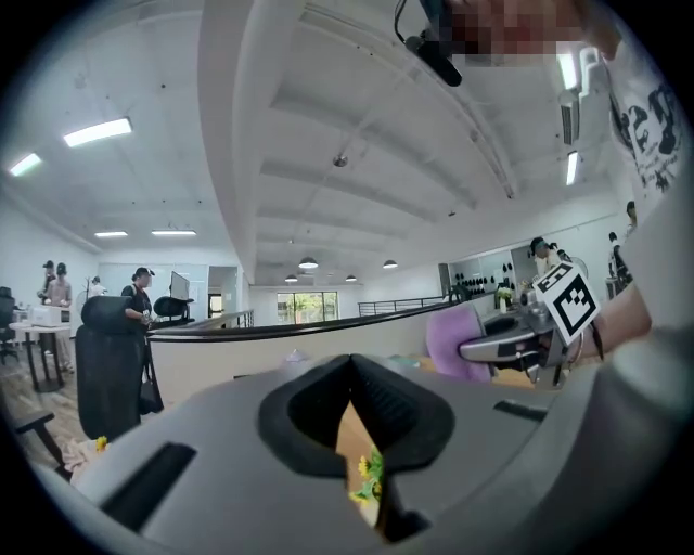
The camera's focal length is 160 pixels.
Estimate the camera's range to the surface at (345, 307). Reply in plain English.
I'd say 5.85 meters.
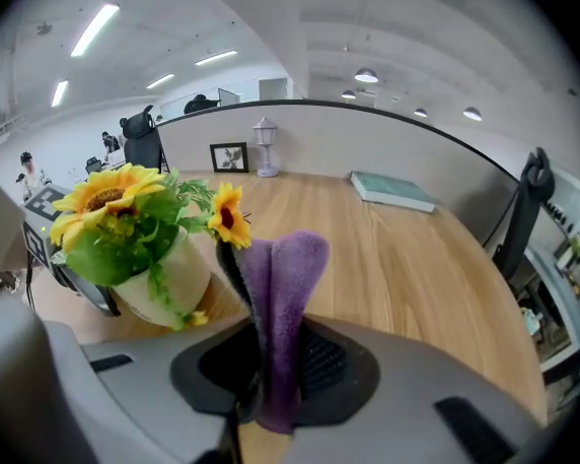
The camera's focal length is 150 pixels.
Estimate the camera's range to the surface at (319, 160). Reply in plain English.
I'd say 0.51 meters.
